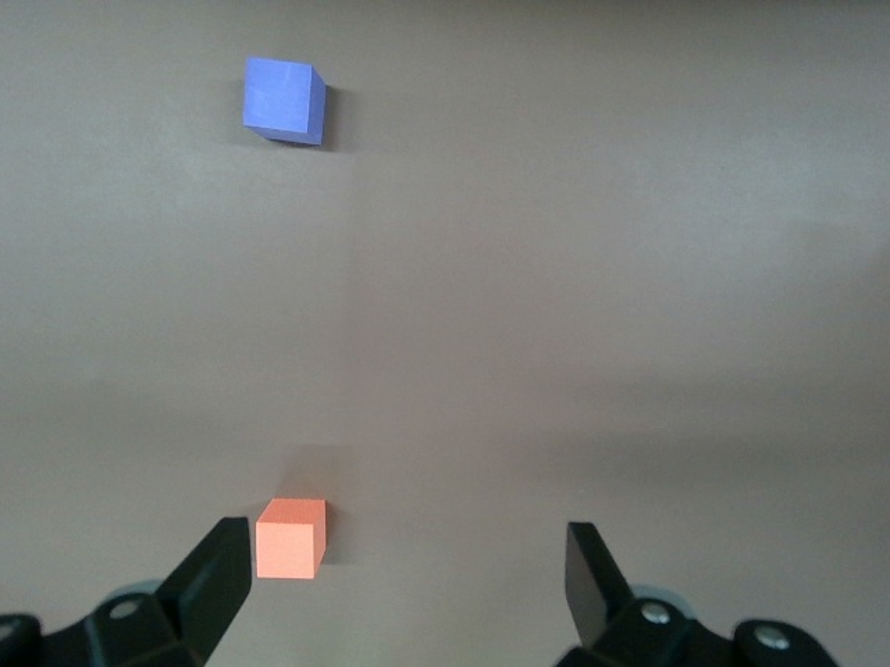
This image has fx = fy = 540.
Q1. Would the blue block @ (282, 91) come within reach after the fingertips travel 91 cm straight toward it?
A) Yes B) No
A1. A)

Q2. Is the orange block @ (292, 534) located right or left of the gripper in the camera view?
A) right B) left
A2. B)

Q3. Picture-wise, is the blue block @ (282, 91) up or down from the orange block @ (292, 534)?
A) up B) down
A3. A)

